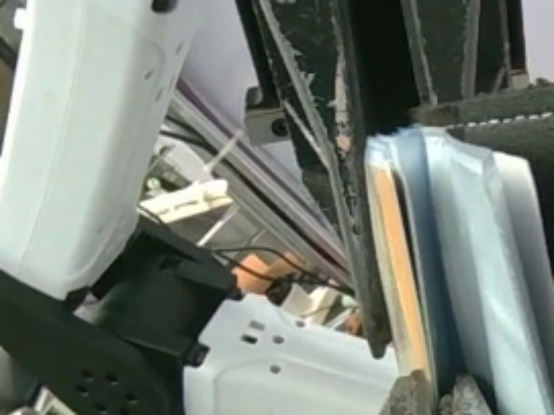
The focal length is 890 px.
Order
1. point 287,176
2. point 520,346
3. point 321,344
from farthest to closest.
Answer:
point 287,176 → point 321,344 → point 520,346

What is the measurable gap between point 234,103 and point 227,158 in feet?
0.153

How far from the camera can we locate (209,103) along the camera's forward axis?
0.777 metres

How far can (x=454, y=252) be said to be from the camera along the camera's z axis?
132mm

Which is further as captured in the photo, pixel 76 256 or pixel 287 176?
pixel 287 176

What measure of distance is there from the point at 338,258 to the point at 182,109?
0.597ft

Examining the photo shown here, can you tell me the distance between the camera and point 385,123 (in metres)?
0.203

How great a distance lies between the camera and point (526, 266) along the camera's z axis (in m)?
0.125

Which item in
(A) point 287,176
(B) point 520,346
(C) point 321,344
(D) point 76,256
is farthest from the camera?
(A) point 287,176

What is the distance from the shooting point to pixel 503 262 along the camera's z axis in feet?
0.405

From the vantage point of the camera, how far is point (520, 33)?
0.233 m

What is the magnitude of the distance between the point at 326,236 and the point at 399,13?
0.593 metres

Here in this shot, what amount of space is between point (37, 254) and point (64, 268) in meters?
0.013

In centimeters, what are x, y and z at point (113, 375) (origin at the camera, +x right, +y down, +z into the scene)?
(-7.7, 8.2, 44.2)

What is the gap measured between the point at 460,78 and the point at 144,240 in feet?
0.982

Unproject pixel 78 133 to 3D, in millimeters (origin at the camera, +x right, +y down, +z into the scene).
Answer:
(-78, -29, 386)

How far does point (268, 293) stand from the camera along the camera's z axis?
826 mm

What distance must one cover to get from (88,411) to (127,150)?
0.147m

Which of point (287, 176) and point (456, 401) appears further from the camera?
point (287, 176)

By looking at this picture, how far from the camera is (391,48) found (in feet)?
0.656

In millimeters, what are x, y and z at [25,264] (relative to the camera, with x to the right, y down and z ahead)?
(-112, 27, 430)

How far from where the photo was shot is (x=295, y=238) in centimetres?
79.6

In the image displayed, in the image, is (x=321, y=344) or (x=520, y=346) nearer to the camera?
(x=520, y=346)
